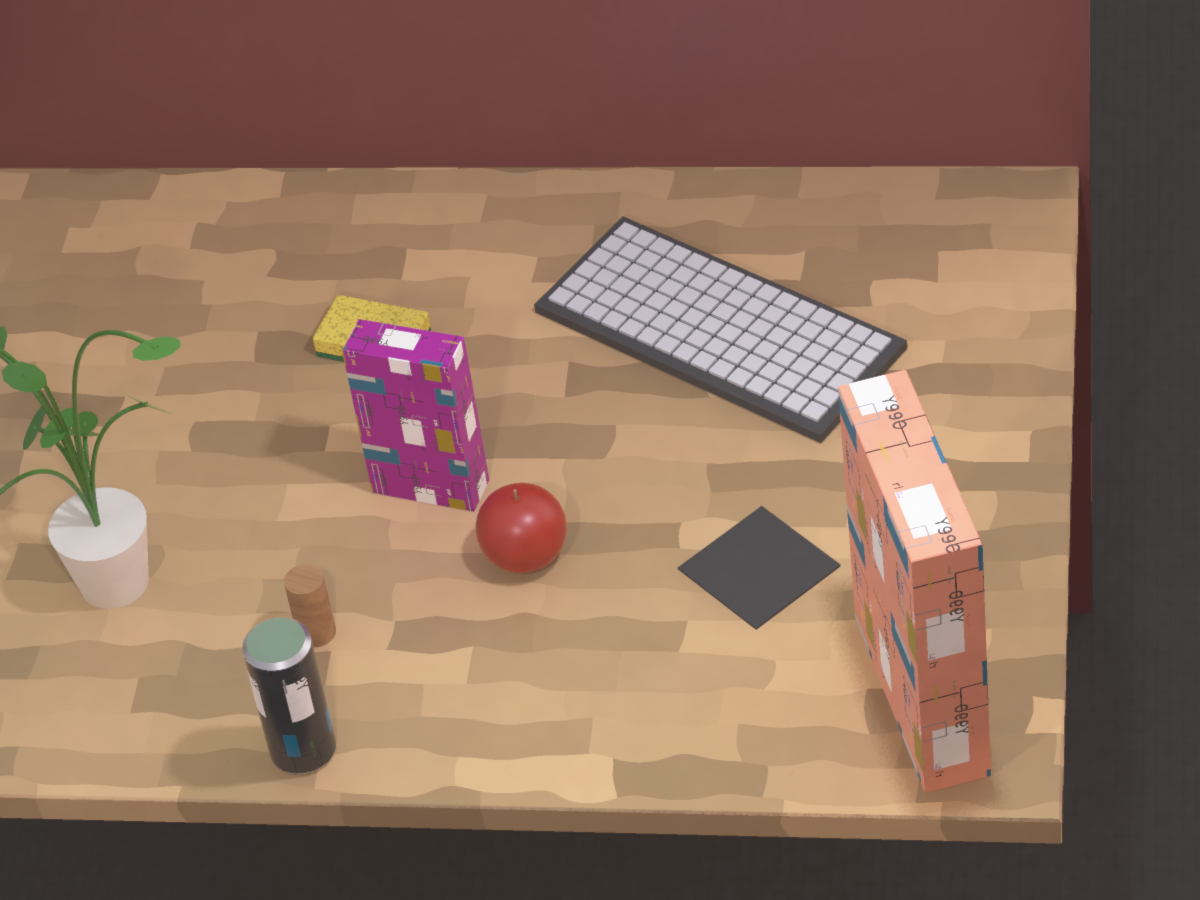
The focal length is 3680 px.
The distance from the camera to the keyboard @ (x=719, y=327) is 3.14 m.
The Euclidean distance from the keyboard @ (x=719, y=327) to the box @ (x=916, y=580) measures 0.57 m.
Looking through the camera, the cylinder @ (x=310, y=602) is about 2.92 m away.
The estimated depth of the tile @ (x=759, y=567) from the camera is 2.97 m.
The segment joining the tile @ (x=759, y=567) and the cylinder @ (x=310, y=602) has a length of 0.36 m.
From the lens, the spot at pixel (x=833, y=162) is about 3.29 m away.
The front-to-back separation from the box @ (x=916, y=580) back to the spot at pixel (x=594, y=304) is 0.55 m.
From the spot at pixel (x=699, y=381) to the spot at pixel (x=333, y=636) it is 0.39 m.
